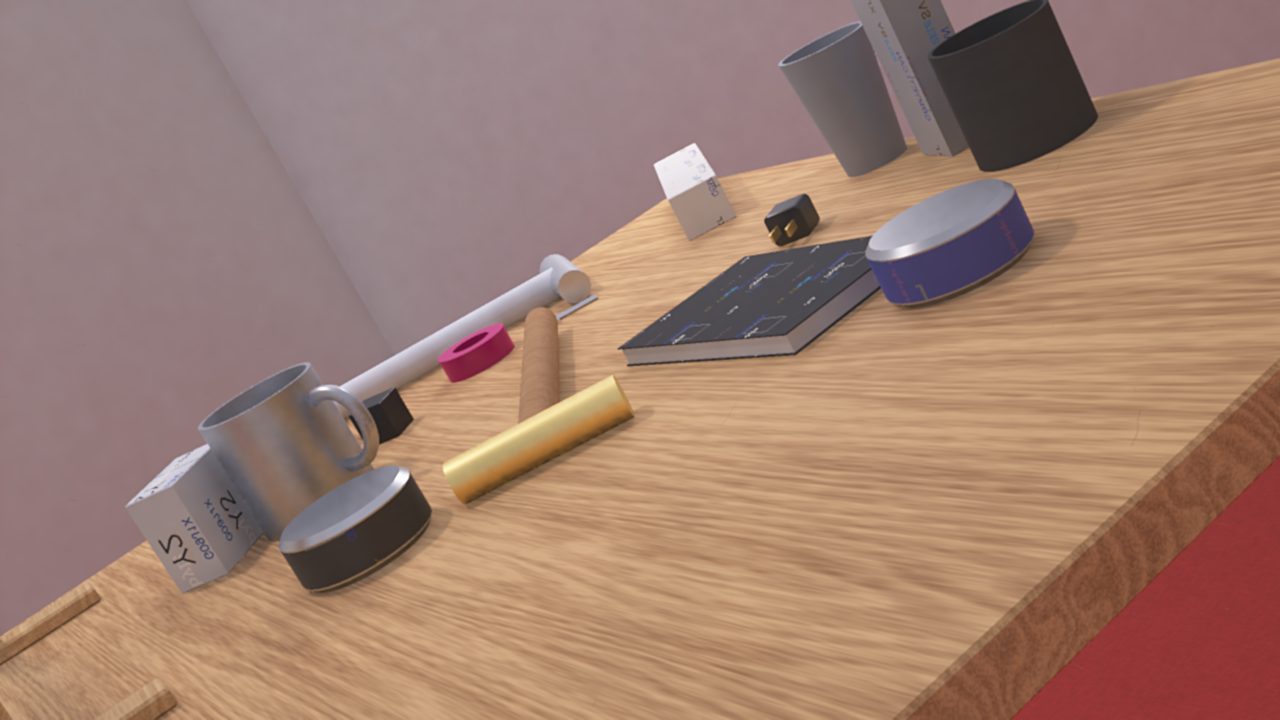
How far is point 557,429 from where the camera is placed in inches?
34.34

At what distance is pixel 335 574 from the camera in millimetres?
854

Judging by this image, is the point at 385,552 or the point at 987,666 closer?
the point at 987,666

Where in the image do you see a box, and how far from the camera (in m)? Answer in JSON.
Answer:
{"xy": [694, 192], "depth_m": 1.228}

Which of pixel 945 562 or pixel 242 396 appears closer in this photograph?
pixel 945 562

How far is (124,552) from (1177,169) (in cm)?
351.5

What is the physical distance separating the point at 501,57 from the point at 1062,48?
12.272 feet

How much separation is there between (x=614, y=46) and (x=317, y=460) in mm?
3575

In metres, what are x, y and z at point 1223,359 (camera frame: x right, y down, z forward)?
(0.219, 0.000, 0.583)

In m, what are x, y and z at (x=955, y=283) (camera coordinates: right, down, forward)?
(0.161, -0.039, 0.790)

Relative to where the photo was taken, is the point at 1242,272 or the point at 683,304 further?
the point at 683,304

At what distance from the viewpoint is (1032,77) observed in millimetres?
944

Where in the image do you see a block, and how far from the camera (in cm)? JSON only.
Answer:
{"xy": [387, 415], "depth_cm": 111.8}

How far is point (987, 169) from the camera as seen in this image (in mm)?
985

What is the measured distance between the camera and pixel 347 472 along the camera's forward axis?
40.08 inches

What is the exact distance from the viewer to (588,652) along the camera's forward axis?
625 millimetres

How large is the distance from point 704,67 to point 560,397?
3.50 meters

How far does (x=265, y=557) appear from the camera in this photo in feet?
3.29

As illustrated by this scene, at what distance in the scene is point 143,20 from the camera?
461.5 centimetres
